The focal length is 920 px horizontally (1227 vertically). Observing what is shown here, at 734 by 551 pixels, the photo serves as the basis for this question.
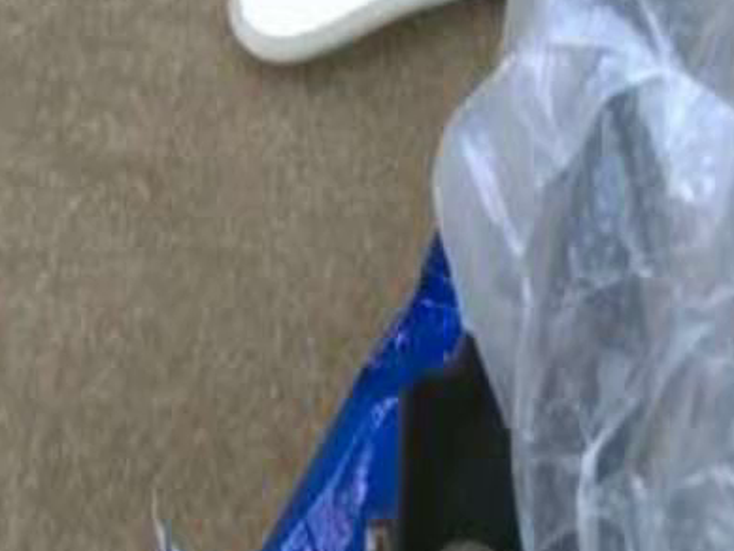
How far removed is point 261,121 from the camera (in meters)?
0.479

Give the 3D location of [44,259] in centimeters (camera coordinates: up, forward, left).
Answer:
(0.5, 44.9, 15.1)

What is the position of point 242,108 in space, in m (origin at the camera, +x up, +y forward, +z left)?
(0.063, 0.482, 0.062)

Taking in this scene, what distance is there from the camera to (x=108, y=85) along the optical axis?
48.5cm

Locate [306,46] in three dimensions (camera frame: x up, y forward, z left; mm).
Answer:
(86, 474, 29)

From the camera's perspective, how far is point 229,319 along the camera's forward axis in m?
0.440

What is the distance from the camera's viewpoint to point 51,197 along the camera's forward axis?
46.2cm

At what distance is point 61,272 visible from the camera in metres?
0.447

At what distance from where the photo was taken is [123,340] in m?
0.435

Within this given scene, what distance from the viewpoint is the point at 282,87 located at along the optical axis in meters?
0.487

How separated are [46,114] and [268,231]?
0.123 meters

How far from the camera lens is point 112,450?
416mm

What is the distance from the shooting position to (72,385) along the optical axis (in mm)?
426
